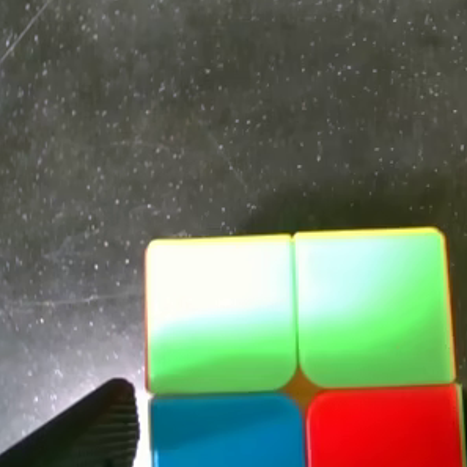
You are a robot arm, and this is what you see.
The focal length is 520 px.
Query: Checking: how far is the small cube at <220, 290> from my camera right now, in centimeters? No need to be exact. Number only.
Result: 8
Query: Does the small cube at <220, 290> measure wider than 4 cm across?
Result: No
